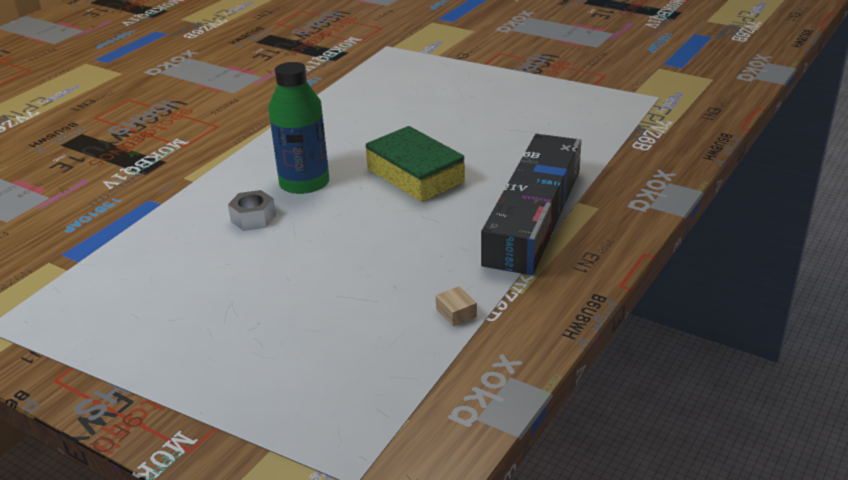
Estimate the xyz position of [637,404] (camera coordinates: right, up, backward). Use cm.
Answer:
(37.2, -28.7, -167.8)

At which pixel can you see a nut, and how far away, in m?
(252, 210), 0.918 m

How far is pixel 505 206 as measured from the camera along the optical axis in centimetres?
87.2

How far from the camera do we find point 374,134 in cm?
108.0

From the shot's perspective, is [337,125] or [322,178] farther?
[337,125]

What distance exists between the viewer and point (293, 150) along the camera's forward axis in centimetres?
95.1

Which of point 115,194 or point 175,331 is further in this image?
point 115,194

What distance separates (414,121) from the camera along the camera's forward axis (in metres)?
1.103

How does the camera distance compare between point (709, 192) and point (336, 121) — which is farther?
point (336, 121)

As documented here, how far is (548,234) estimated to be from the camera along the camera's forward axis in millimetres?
884

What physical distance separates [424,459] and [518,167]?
34.9 cm

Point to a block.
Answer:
(456, 306)

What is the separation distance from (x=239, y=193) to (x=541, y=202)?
0.297m

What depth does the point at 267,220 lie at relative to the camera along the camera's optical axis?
0.930 meters

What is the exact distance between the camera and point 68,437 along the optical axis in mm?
710

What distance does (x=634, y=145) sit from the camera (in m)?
1.039

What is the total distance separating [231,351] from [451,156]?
12.40 inches

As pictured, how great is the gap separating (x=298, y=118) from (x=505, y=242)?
0.246 meters

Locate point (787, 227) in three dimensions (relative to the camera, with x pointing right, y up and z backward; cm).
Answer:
(60.7, 2.1, -160.7)
